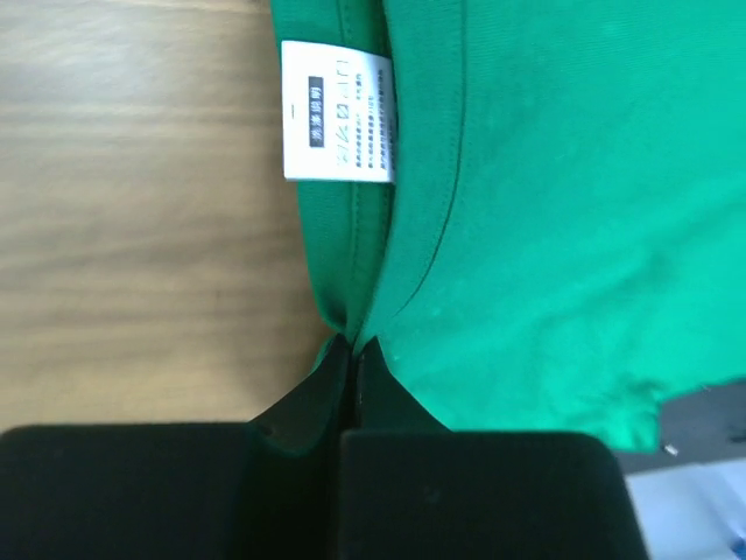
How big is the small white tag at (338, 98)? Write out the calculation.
True size: about 3.4 cm
Opposite edges: (338, 47), (338, 179)
Size in the image = 179 - 47 = 132 px
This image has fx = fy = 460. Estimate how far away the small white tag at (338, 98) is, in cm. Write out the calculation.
Depth = focal length * true size / size in the image = 460 * 3.4 / 132 = 11.8 cm
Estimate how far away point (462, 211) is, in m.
0.157
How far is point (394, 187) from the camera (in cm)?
14.3
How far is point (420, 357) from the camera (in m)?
0.207
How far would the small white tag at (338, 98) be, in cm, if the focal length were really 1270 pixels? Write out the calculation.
Depth = focal length * true size / size in the image = 1270 * 3.4 / 132 = 32.7 cm
